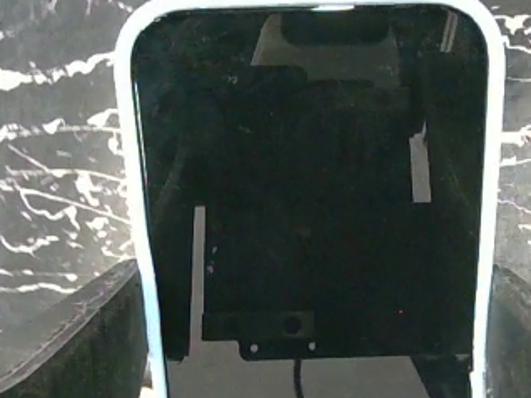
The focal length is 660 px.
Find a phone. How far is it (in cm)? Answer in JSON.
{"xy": [313, 127], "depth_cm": 12.7}
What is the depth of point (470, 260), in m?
0.134
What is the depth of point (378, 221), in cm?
13.2
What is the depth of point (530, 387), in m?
0.114
